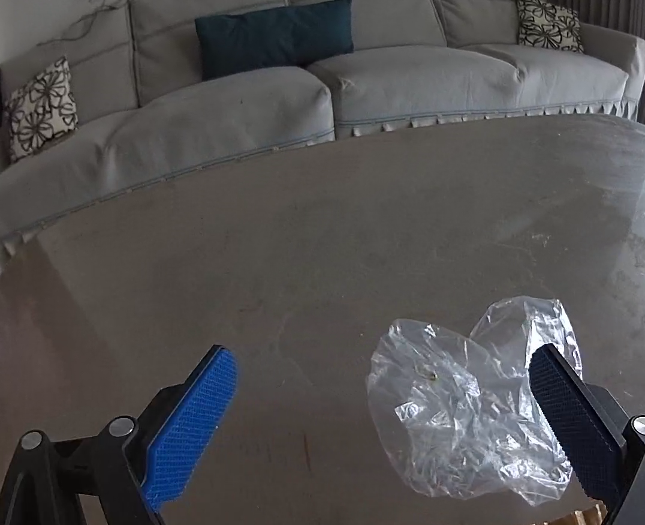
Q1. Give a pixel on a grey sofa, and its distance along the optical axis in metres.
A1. (289, 101), 1.012 meters

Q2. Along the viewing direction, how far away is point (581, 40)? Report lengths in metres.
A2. 1.308 meters.

